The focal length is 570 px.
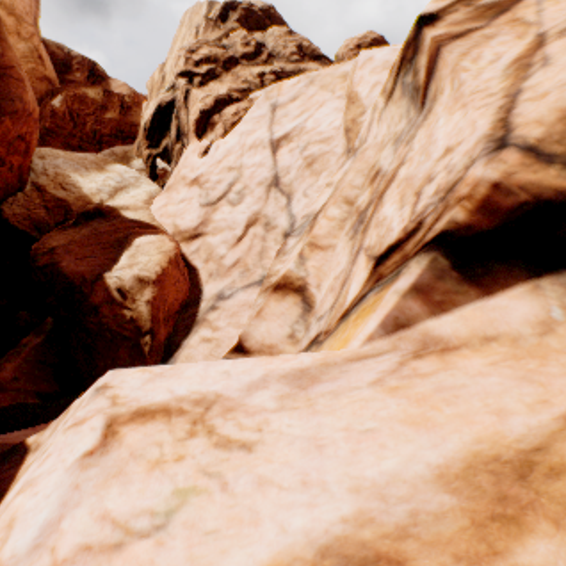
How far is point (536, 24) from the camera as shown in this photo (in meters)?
7.11

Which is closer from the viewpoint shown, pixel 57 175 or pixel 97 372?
pixel 97 372

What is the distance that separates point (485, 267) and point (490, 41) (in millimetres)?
3303

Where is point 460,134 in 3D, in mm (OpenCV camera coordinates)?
(1764, -1566, 6302)

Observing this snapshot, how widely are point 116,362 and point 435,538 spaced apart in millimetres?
18749

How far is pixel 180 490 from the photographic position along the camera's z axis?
4.33 meters

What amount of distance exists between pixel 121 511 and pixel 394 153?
5.98m

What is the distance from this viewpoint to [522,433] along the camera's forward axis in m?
4.20

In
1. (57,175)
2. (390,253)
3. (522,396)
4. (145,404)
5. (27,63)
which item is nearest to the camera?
(522,396)

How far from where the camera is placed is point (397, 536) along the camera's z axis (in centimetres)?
367

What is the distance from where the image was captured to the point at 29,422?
493 inches

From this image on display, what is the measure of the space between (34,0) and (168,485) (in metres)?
44.4

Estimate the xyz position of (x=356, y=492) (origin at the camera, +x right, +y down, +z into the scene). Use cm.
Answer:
(44, 137, 402)

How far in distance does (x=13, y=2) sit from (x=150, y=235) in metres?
24.3

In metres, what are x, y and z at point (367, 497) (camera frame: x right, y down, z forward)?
(0.50, 1.38, 3.97)

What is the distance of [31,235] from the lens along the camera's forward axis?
2622cm

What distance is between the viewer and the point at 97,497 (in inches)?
174

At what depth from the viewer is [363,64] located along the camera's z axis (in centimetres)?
1942

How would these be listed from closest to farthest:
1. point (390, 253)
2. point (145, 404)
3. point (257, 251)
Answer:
1. point (145, 404)
2. point (390, 253)
3. point (257, 251)

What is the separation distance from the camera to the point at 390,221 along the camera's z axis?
7.07 m

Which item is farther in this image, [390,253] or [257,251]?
[257,251]

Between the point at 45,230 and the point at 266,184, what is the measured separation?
11.8 m

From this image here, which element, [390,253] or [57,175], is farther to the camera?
[57,175]
